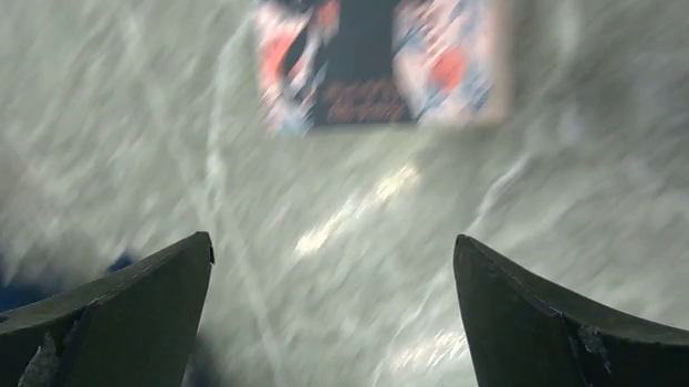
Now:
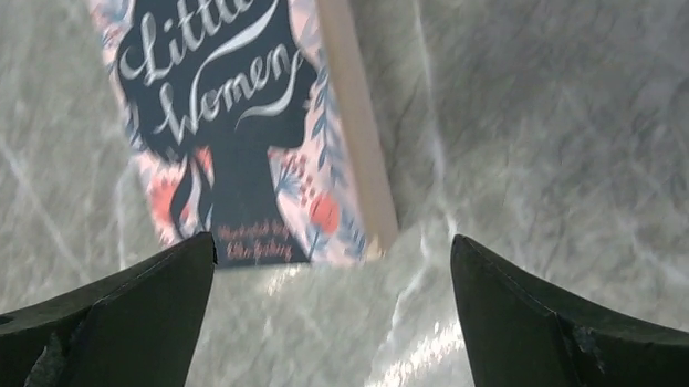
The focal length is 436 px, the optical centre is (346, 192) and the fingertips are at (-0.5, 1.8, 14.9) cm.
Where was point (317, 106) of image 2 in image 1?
out of view
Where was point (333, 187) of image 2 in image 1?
[461, 43]
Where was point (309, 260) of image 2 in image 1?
[415, 124]
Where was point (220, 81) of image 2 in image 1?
out of view
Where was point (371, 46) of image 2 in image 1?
out of view
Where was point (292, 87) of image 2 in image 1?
out of view
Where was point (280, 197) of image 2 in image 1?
[398, 57]
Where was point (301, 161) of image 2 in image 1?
[431, 15]
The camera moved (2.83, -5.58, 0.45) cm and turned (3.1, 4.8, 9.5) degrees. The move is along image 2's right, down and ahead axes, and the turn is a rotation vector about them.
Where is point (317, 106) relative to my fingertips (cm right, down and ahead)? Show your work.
In image 1: out of view, so can't triangulate
Estimated depth ≈ 17.8 cm
Right of the camera = (x − centre x) × depth / focal length = (317 − 346) × 17.8 / 436 = -1.2 cm
Down from the camera = (y − centre y) × depth / focal length = (106 − 192) × 17.8 / 436 = -3.5 cm
Offset = (right, down, depth) − fingertips = (-1.2, -3.5, 17.8) − (-0.5, 1.8, 14.9) = (-0.7, -5.3, 2.9) cm
Would the fingertips close on that exact spot? no
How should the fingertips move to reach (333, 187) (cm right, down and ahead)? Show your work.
In image 1: (461, 43)
Lens distortion: small
Corrected for the turn = (461, 43) rotated by (-3.1, -4.8, -9.5) degrees = (398, 58)
Parallax in y = 58 − 187 = -129 px
Pixels from centre = 58 − 192 = -134 px
Depth = (focal length × move down − pixels from centre × move ahead) / parallax = (436 × (-5.58) − (-134) × 0.45) / (-129) = (-2432.88 − (-60.3)) / (-129) = -2372.58 / (-129) = 18.4 cm
Right of the camera = (x − centre x) × depth / focal length = (333 − 346) × 18.4 / 436 = -0.5 cm
Down from the camera = (y − centre y) × depth / focal length = (187 − 192) × 18.4 / 436 = -0.2 cm
Offset = (right, down, depth) − fingertips = (-0.5, -0.2, 18.4) − (-0.5, 1.8, 14.9) = (0.0, -2.0, 3.5) cm
Would the fingertips close on that exact spot? no
